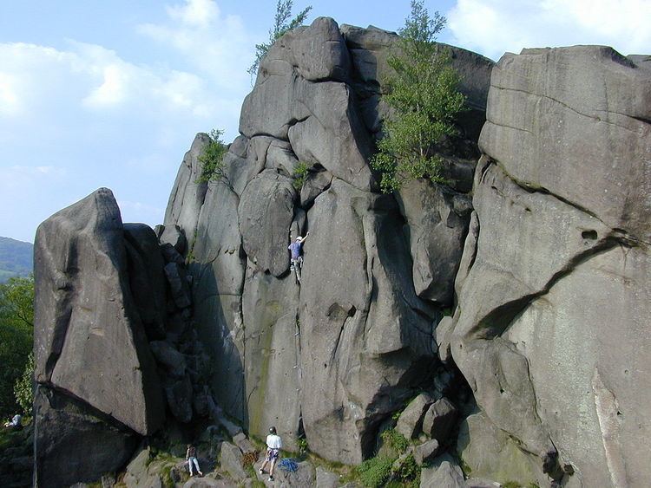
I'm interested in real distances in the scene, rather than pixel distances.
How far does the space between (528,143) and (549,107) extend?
1297 millimetres

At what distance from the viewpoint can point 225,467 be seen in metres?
23.8

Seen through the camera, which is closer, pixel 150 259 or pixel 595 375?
pixel 595 375

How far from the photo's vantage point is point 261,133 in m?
28.5

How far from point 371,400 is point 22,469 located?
17372 millimetres

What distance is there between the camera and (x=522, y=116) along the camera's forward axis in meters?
19.9

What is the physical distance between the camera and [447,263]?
22.6 metres

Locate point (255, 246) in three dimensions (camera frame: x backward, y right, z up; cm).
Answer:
(-2631, -291, -11)

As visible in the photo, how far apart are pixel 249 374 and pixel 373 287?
23.2 feet

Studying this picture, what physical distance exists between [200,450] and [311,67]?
15964mm

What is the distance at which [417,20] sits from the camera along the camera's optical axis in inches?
979

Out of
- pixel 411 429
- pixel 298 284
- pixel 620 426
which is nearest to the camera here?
pixel 620 426

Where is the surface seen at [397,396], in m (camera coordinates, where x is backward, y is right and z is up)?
(-21.94, 2.51, -5.30)

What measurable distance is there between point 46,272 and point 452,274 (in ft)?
51.5

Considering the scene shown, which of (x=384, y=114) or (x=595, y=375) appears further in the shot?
(x=384, y=114)

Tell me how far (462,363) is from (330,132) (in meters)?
10.1

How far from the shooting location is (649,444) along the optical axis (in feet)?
53.6

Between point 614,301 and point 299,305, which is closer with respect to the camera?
point 614,301

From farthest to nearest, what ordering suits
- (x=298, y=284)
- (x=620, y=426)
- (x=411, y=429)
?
(x=298, y=284), (x=411, y=429), (x=620, y=426)

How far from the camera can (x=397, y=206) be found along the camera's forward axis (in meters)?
24.2

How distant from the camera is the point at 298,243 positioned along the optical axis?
24.8m

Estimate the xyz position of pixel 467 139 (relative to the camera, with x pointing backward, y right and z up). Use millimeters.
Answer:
(-24844, 5573, 4090)

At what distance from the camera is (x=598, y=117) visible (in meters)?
17.5
